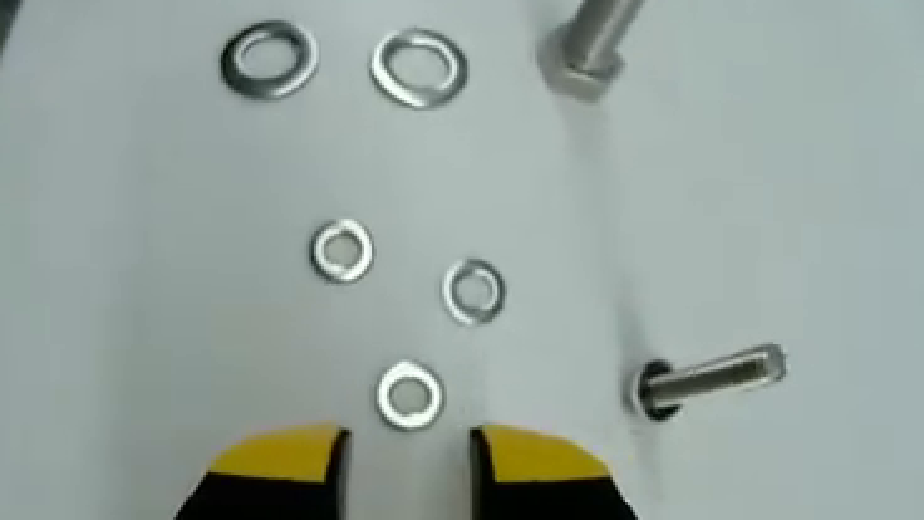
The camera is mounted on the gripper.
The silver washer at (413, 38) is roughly 1.3 in across.
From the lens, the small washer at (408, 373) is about 5.6 in away.
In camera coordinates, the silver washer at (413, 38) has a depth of 7.6 in.
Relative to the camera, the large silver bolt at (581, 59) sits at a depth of 7.0 in.
